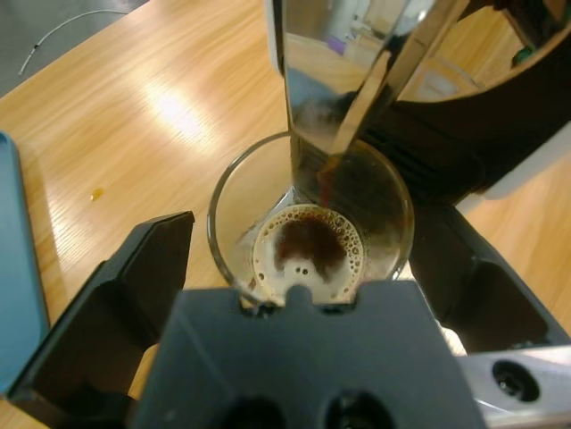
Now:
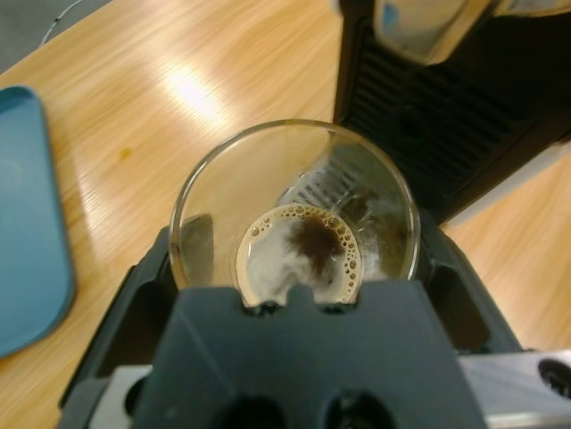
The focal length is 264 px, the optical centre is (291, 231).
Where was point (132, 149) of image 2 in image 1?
[105, 188]
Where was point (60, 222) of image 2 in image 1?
[33, 267]
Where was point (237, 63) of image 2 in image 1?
[210, 100]
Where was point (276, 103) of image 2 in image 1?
[248, 137]
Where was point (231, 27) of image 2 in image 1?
[203, 64]
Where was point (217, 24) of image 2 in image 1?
[189, 62]
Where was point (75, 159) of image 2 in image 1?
[48, 201]
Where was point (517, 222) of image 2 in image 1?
hidden
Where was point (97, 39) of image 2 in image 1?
[71, 79]
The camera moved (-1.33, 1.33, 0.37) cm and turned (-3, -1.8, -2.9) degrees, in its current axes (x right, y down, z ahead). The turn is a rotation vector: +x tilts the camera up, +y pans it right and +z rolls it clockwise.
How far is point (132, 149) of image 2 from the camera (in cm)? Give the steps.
Match in image 1: (105, 188)
Lens distortion: small
With the camera's turn undone = (105, 188) rotated by (3, 1.8, 2.9) degrees = (118, 166)
Parallax in y = 166 − 149 = 17 px
Pixels from centre = 166 − 231 = -65 px
Depth = (focal length × move down − pixels from centre × move ahead) ÷ parallax = (264 × 1.33 − (-65) × 0.37) ÷ 17 = (351.12 − (-24.05)) ÷ 17 = 375.17 ÷ 17 = 22.1 cm
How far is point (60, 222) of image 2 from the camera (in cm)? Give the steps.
Match in image 1: (33, 267)
Lens distortion: small
With the camera's turn undone = (33, 267) rotated by (3, 1.8, 2.9) degrees = (49, 240)
Parallax in y = 240 − 222 = 18 px
Pixels from centre = 240 − 231 = 9 px
Depth = (focal length × move down − pixels from centre × move ahead) ÷ parallax = (264 × 1.33 − 9 × 0.37) ÷ 18 = (351.12 − 3.33) ÷ 18 = 347.79 ÷ 18 = 19.3 cm
